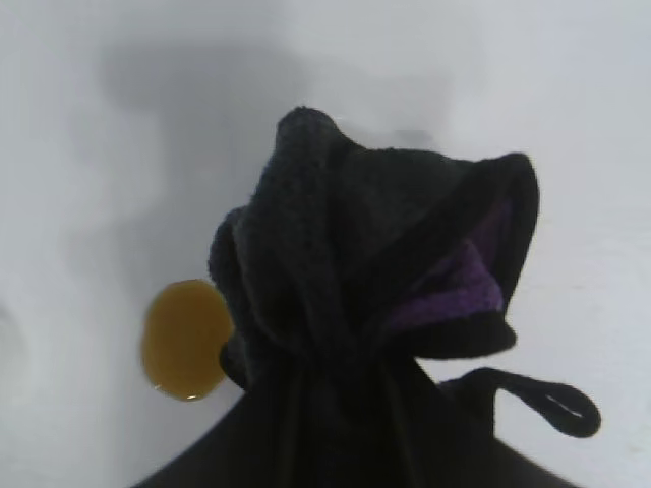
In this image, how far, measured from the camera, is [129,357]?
0.762ft

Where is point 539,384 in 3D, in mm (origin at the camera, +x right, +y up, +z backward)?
(77, -56, -193)

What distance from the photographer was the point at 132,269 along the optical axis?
0.233 meters

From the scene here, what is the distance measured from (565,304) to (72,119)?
22.4 cm

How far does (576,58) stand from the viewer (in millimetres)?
190

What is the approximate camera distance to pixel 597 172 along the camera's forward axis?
188 mm

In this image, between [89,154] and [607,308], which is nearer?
[607,308]

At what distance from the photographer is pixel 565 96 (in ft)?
0.627

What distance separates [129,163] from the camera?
234mm

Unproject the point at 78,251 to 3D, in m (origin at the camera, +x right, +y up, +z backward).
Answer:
(-0.114, -0.009, -0.240)

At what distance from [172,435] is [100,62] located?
16.9 centimetres

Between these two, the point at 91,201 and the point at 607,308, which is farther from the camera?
the point at 91,201

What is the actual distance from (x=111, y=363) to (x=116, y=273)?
0.131 feet

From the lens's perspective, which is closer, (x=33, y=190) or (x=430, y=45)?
(x=430, y=45)

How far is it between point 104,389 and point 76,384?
14 millimetres

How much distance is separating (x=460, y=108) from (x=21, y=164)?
0.201 meters

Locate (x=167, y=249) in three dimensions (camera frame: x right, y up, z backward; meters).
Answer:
(-0.071, -0.007, -0.229)

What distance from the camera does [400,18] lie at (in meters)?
0.206

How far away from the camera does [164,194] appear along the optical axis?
23.0 centimetres

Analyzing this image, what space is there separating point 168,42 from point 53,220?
0.319 feet

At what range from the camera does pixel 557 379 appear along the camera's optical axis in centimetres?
19.1
